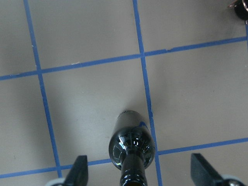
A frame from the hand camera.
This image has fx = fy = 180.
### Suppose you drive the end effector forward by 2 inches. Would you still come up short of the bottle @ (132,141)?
Yes.

